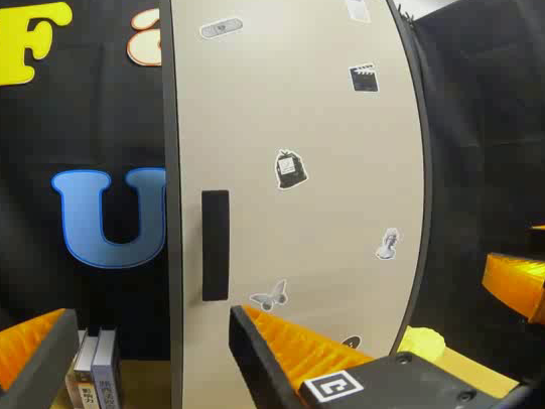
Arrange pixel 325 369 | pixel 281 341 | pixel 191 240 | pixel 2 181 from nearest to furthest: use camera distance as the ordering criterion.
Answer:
pixel 325 369 < pixel 281 341 < pixel 191 240 < pixel 2 181

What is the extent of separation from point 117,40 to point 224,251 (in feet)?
2.49

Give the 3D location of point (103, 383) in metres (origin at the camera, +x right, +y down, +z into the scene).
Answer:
(-0.251, 0.379, 0.439)

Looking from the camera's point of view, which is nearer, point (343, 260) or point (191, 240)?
point (191, 240)

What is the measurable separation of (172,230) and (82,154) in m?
0.53

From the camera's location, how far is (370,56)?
0.42 m

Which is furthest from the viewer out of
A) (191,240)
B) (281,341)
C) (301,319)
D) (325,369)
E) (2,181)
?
(2,181)

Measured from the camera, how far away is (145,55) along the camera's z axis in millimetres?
752

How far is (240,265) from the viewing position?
0.40 meters

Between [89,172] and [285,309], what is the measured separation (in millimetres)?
615

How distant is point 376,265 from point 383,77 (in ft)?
0.99

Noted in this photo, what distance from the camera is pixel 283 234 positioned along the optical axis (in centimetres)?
41.2

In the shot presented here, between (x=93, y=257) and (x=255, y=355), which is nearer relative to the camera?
(x=255, y=355)

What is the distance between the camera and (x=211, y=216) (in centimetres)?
35.6

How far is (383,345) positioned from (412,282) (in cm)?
12.7

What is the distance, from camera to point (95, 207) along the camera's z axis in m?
0.73

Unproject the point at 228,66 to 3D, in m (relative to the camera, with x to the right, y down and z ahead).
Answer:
(-0.046, -0.193, 0.368)

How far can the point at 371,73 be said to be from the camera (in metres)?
0.42

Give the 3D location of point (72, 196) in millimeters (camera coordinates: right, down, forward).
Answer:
(-501, -10, 702)

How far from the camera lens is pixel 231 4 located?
1.182ft

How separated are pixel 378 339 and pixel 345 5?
590 mm

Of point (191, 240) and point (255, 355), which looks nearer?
point (255, 355)

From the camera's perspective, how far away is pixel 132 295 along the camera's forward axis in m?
0.79
